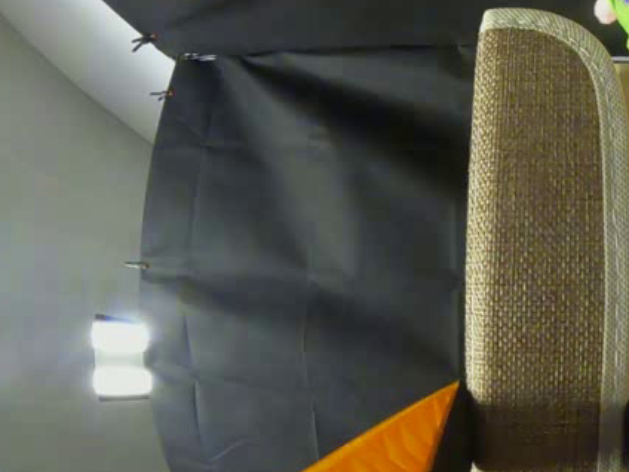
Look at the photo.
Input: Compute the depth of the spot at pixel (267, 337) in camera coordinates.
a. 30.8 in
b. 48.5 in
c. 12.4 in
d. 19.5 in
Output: b
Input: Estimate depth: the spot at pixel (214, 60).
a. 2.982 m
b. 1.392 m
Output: b
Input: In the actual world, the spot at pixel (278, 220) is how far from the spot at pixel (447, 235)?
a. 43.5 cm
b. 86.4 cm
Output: a
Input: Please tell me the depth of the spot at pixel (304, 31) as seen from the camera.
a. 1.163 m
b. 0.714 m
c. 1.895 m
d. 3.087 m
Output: a
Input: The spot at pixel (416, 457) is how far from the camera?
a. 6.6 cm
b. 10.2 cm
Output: b
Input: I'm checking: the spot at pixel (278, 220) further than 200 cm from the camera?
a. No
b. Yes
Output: a
